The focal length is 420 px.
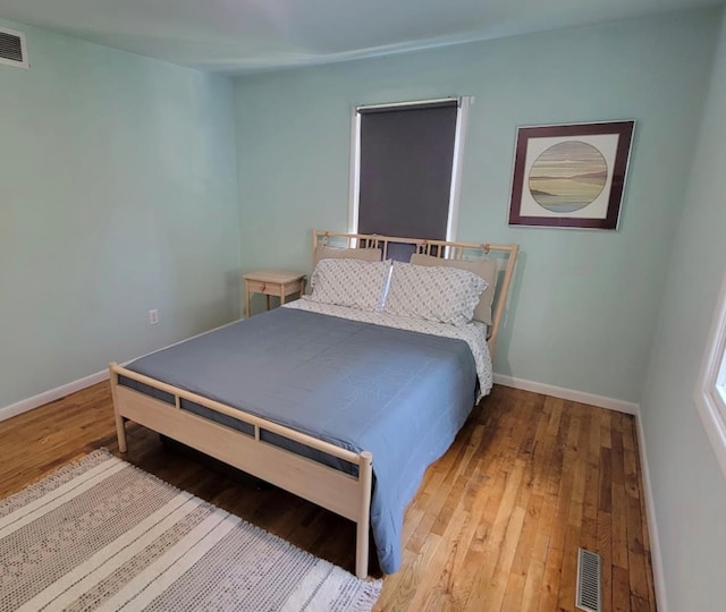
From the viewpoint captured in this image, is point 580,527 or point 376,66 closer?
point 580,527

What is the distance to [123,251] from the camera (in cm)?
312

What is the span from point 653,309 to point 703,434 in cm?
150

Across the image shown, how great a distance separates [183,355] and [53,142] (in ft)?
5.46

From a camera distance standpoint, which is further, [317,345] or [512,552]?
[317,345]

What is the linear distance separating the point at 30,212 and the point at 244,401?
1.98 meters

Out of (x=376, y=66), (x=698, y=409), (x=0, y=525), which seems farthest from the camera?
(x=376, y=66)

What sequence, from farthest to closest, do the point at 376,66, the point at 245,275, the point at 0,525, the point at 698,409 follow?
the point at 245,275, the point at 376,66, the point at 0,525, the point at 698,409

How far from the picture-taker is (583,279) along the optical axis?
278 centimetres

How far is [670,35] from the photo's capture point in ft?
7.62

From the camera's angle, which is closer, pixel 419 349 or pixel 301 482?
pixel 301 482

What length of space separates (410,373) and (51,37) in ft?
9.56

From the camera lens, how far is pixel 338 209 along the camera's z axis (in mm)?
3564

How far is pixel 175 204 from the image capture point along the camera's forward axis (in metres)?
3.47

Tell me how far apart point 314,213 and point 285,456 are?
98.5 inches

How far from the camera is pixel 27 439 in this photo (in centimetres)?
236

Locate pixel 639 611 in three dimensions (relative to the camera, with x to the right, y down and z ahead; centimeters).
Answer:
(96, 107, 145)

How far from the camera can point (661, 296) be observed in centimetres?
257

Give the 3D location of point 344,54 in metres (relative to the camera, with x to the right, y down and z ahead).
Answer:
(-0.14, -1.82, 3.02)

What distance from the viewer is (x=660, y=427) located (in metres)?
2.03

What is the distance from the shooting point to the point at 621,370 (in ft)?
9.14

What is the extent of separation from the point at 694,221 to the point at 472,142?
144 cm

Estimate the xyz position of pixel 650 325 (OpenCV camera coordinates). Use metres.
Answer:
(1.83, 0.13, 2.65)
